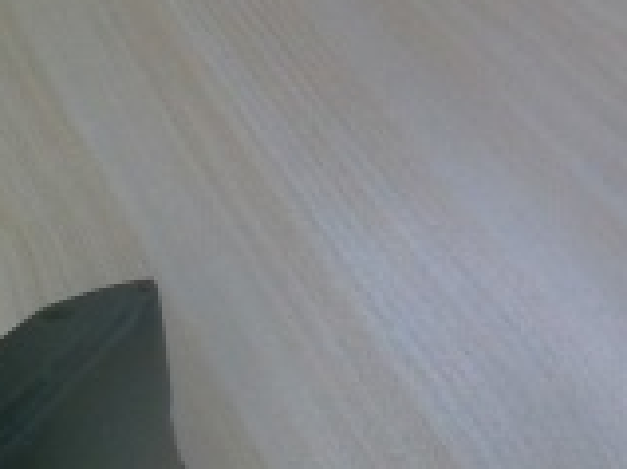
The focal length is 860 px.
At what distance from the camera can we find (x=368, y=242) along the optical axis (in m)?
0.172

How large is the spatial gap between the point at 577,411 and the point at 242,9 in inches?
5.01

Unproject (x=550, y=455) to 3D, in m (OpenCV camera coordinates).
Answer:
(0.040, 0.038, 0.140)

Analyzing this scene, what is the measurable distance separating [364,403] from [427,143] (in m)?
0.058

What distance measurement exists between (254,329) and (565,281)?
0.196 ft

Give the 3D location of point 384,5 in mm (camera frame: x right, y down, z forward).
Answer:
(17, -54, 204)

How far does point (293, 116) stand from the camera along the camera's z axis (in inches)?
7.62

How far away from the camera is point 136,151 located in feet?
0.654

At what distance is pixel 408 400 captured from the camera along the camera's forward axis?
0.152m

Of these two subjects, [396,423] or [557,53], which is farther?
[557,53]

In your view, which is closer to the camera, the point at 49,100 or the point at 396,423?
the point at 396,423

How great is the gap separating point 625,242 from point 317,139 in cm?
6.9

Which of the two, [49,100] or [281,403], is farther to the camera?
[49,100]

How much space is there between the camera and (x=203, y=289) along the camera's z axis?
0.578ft

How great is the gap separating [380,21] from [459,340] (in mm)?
84

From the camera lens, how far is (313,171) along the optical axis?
0.184 metres

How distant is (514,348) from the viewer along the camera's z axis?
0.497 feet

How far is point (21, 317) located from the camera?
0.604 ft

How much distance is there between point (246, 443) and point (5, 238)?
74mm

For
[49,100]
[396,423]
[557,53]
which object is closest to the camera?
[396,423]

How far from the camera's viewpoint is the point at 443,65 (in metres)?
0.190

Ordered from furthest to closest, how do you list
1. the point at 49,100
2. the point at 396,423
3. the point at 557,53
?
the point at 49,100
the point at 557,53
the point at 396,423

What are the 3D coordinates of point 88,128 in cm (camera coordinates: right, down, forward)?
(-4.8, -2.4, 20.6)
